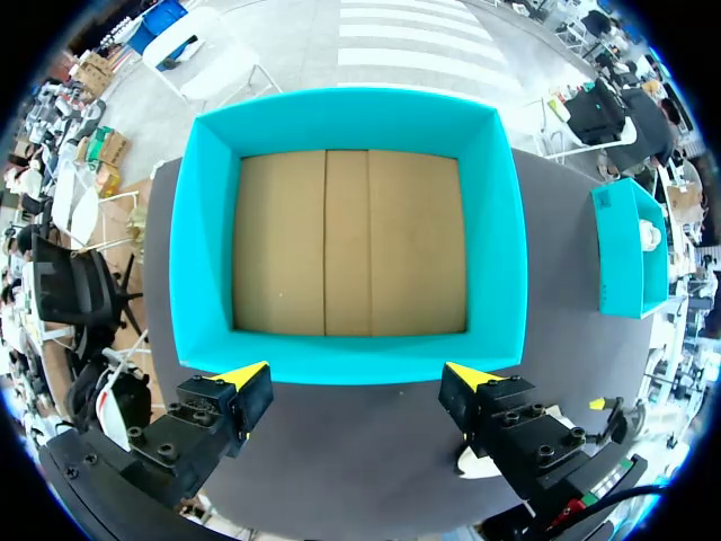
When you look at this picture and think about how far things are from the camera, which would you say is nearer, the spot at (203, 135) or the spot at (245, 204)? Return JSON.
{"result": "spot at (203, 135)"}
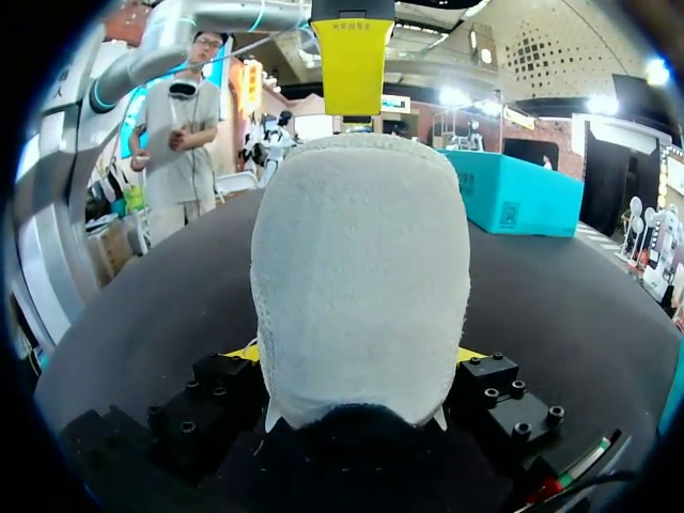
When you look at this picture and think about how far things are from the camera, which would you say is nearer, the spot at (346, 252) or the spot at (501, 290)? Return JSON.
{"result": "spot at (346, 252)"}
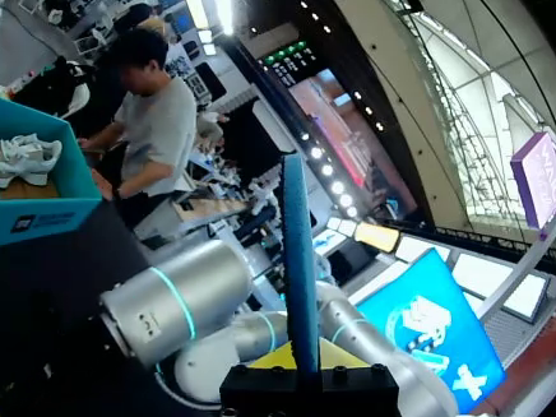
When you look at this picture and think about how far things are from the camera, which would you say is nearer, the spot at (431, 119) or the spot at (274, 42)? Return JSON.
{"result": "spot at (431, 119)"}
